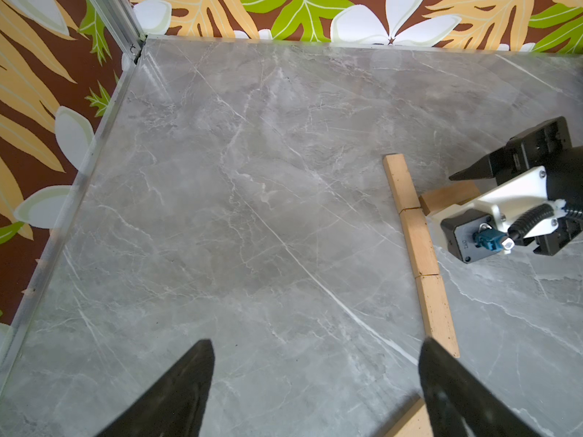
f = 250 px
1. Along the approach direction, how far is the plain light-wood plank at (439,328) past the fingertips?
A: 75mm
B: 111mm
B
2. What's the z-distance of the plain wooden block at (405,196) from the camera?
A: 306mm
B: 573mm
A
3. How far across, left or right, is the plain light-wood plank at (439,328) from the jaws?
A: right: 126mm
B: left: 126mm
A
4. Would a move to the left bring the gripper in line with the plain wooden block at (405,196)?
A: No
B: Yes
A
